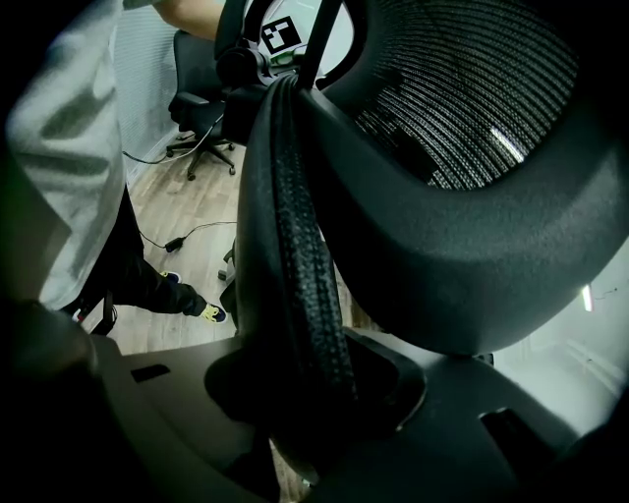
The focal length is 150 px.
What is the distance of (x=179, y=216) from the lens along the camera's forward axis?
2.693 ft

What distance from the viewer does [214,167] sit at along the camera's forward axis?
3.614ft

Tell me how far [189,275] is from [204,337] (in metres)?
0.391

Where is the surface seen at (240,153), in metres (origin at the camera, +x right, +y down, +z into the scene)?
(-0.811, -1.061, 1.329)

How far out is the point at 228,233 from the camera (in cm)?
101.2

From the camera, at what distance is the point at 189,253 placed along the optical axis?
803mm

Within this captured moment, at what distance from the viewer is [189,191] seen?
0.909m

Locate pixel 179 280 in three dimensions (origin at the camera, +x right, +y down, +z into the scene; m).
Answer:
(-0.817, 0.171, 0.698)

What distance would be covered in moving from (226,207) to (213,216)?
13.3 cm

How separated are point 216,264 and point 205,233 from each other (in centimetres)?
24.7

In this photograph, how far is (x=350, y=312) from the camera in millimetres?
1439

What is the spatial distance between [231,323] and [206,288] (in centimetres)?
27.2

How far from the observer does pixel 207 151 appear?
1098mm

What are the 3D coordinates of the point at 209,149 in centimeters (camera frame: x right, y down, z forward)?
(-96.1, -93.1, 102.2)

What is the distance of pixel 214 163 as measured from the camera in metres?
1.113

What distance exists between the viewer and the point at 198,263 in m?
0.818
